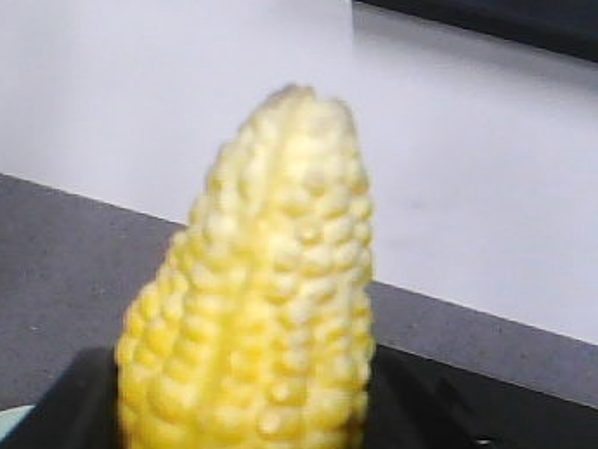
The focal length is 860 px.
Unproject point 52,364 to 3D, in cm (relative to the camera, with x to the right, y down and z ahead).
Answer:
(-20.8, 11.9, 71.7)

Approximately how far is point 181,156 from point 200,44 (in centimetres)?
12.7

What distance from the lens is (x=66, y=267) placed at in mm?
828

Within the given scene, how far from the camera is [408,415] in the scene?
0.10 metres

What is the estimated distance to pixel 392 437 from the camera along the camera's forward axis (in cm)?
9.9

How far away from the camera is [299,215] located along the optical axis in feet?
0.35

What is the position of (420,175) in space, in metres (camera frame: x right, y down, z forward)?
(0.119, -0.048, 0.849)

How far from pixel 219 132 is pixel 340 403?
75.8cm

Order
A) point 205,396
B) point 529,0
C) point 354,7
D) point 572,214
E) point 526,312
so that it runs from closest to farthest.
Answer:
point 205,396 → point 529,0 → point 354,7 → point 572,214 → point 526,312

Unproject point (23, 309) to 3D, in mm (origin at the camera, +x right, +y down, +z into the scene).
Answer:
(-250, 77, 766)

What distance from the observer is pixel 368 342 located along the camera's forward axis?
0.377ft

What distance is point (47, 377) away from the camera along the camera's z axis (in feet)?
2.32

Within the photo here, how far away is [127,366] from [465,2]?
2.081 feet

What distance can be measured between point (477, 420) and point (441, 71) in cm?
31.2

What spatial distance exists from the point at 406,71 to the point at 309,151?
0.70 m

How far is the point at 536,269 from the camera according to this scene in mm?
884

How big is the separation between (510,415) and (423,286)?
6.91 inches

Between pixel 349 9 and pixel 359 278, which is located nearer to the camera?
pixel 359 278

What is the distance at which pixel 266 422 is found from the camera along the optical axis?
10.3cm

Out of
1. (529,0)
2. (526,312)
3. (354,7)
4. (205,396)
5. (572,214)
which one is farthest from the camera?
(526,312)

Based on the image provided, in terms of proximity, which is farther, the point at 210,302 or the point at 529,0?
the point at 529,0

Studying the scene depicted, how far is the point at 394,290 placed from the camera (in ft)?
3.00
